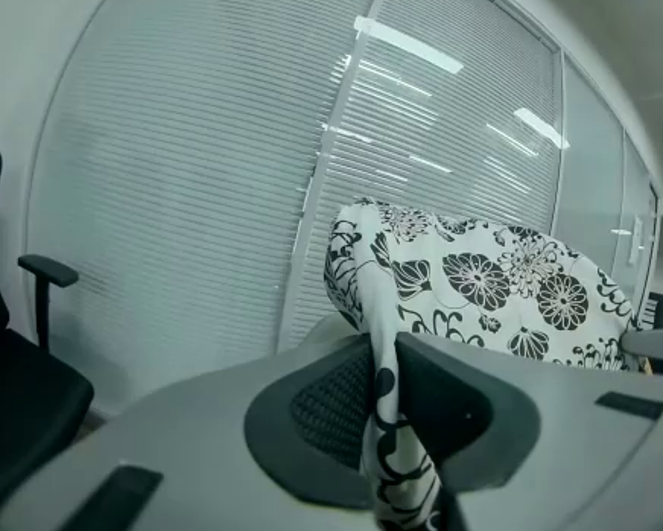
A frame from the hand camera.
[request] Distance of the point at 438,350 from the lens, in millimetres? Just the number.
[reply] 83
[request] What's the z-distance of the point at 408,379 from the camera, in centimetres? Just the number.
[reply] 9.0
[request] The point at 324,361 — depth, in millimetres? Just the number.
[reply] 86
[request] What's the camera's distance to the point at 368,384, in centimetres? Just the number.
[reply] 10.0
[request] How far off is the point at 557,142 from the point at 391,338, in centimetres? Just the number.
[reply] 74.2
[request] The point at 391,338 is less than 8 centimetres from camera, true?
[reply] no
